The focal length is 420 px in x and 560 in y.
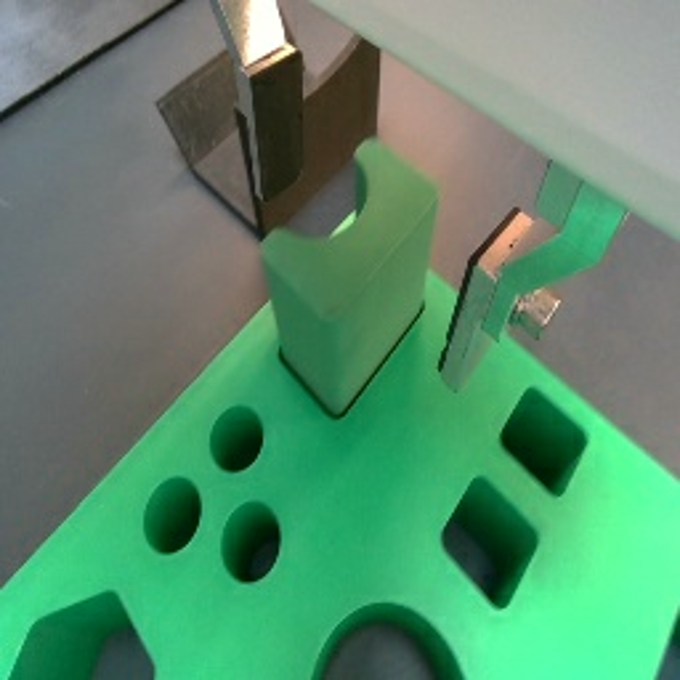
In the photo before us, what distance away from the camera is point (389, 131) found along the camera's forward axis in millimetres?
321

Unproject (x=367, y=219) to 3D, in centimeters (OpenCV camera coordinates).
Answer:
(1.3, -3.3, 14.6)

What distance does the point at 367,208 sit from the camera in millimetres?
148

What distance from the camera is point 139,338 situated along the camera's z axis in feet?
0.81

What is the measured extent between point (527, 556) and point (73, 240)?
0.994 feet

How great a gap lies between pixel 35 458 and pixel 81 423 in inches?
0.96

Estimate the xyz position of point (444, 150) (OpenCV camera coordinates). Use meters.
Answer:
(0.085, -0.109, 0.311)

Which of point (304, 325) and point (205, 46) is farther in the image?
point (205, 46)

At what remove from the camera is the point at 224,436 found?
0.581 feet

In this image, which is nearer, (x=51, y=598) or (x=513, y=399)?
(x=51, y=598)

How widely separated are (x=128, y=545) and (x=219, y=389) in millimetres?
55

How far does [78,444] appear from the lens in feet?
0.72

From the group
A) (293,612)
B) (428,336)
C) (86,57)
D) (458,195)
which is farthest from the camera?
(86,57)

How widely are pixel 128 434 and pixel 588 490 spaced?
0.22 meters

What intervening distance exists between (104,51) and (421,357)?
0.38m

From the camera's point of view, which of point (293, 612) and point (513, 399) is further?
point (513, 399)

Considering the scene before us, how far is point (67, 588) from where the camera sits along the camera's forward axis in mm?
144

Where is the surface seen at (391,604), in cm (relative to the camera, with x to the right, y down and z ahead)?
(2.1, 6.8, 14.3)

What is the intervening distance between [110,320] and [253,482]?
151mm

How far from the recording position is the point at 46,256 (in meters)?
0.28

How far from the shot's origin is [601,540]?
0.487 ft

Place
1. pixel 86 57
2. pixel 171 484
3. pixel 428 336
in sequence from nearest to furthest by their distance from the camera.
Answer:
pixel 171 484 < pixel 428 336 < pixel 86 57

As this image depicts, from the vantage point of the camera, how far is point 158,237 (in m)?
0.28
